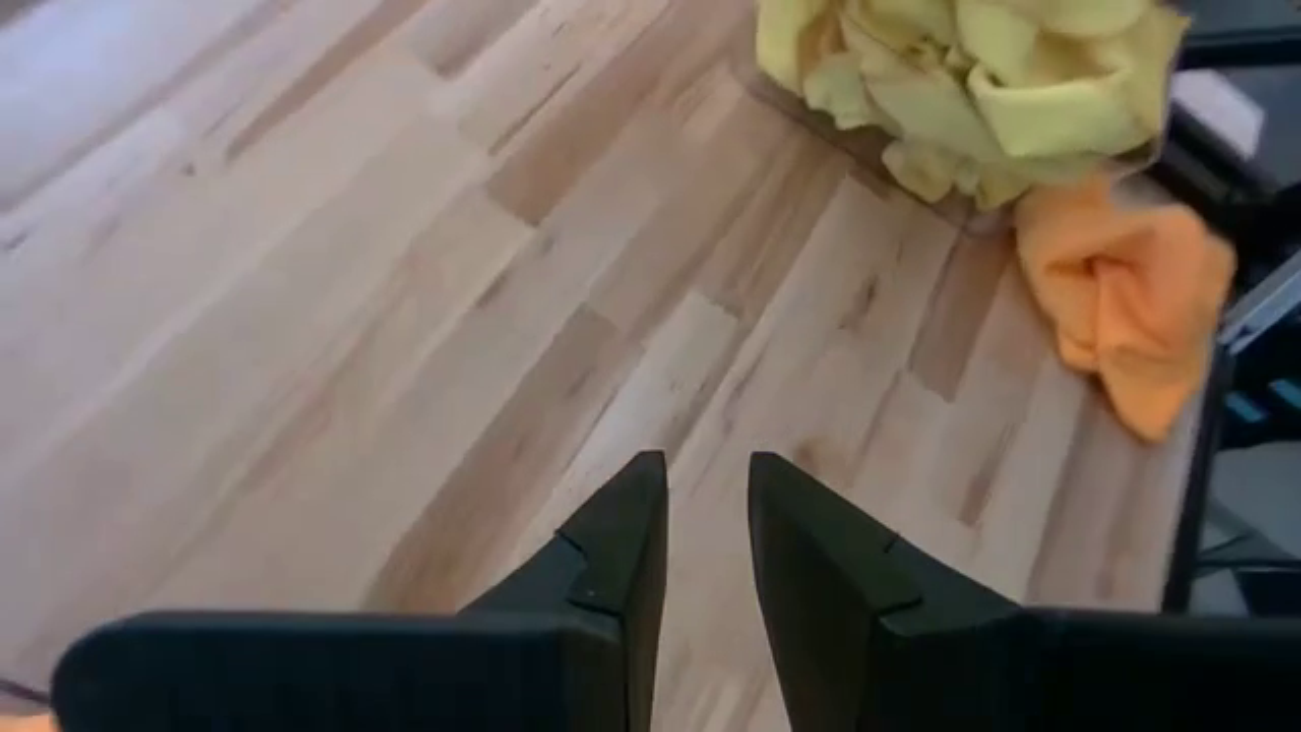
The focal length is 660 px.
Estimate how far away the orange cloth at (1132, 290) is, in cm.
44.9
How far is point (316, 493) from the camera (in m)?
0.292
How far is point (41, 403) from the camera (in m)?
0.271
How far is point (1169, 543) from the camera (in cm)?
43.3
